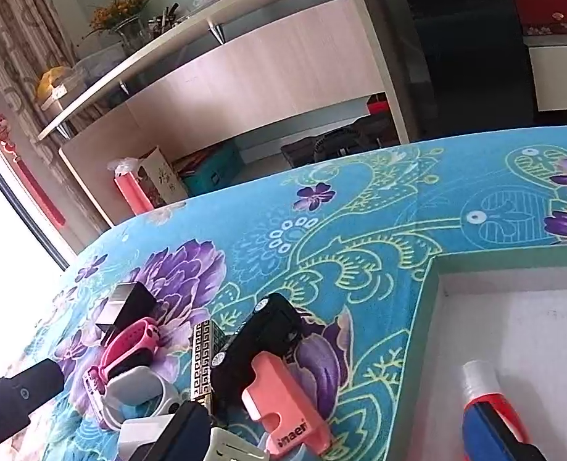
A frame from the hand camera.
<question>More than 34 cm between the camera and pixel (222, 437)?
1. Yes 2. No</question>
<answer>2</answer>
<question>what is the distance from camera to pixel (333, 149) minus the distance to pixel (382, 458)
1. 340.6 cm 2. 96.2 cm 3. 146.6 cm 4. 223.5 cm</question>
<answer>2</answer>
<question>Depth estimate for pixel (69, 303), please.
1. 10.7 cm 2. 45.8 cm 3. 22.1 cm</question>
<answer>2</answer>
